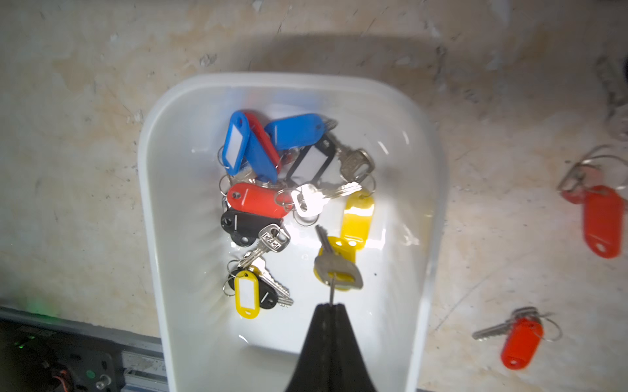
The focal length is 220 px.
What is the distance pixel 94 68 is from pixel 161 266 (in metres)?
0.169

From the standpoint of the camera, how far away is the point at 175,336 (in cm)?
14.8

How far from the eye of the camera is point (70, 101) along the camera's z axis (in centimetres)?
18.8

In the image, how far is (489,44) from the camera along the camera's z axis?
14.3 cm

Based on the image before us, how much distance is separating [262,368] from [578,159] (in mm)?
301

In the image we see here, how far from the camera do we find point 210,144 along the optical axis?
0.161 metres

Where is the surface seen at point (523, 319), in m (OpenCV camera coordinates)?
(0.166, 0.097, 0.179)

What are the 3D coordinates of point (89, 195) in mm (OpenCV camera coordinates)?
(-219, 3, 207)

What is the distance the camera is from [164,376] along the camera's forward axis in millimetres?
246

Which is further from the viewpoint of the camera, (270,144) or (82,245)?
(82,245)

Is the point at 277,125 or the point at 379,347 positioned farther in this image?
the point at 379,347

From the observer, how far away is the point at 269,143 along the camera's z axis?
0.159 metres

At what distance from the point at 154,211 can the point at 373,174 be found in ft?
0.471

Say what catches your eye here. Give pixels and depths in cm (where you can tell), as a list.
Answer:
- blue tag [234, 144]: 15.9 cm
- storage box [433, 210]
- black tag [244, 225]: 18.2 cm
- yellow-tagged key [336, 268]
- keys [306, 200]: 17.4 cm
- white box [146, 189]: 12.0 cm

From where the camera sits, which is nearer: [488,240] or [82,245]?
[488,240]

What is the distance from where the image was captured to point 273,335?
0.701 feet

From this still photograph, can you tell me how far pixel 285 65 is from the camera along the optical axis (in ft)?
0.527

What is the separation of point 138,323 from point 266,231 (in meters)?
0.190
